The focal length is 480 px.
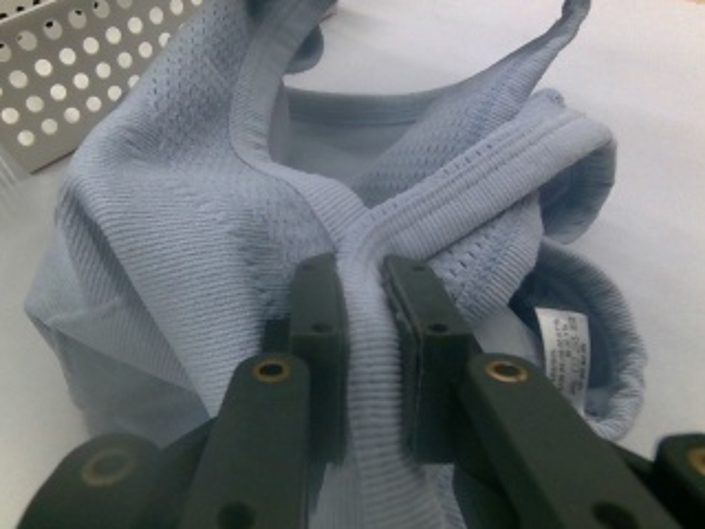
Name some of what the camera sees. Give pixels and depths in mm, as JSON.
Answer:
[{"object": "garment", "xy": [181, 199], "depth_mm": 118}, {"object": "white care label", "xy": [565, 353], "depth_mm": 137}]

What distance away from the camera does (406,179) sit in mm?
177

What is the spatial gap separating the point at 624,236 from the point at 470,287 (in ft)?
0.388

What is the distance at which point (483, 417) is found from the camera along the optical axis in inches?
2.54

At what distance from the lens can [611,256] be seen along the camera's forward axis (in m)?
0.197

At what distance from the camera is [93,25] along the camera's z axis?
264mm

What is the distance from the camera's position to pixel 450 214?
0.120 m

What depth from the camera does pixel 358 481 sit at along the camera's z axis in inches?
3.21

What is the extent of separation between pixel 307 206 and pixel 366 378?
0.059 metres

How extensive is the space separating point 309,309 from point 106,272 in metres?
0.069

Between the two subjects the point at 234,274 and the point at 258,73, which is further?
the point at 258,73

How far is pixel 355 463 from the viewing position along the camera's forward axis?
81mm

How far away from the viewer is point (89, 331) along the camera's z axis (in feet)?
0.429

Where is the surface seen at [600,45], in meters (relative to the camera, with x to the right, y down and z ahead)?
(0.150, -0.133, 0.301)

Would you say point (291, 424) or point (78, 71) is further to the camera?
point (78, 71)

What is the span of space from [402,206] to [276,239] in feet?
0.109

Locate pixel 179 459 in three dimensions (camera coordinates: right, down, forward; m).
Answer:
(-0.022, 0.025, 0.060)

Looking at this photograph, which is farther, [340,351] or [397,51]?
[397,51]
